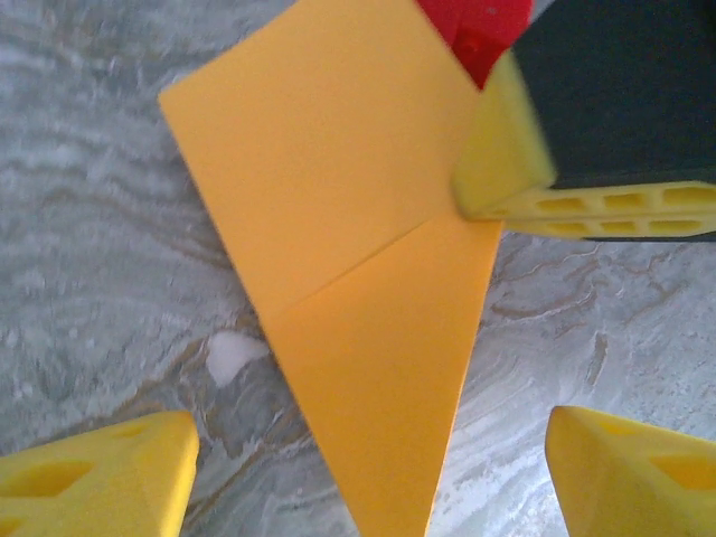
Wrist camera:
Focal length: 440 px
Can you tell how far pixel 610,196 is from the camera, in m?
0.096 m.

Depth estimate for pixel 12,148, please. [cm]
17.0 cm.

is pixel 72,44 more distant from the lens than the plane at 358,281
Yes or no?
Yes.

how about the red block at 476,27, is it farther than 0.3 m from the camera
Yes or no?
No.

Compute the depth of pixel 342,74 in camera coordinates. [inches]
5.8 in.

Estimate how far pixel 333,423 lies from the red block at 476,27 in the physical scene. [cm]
18.1 cm.

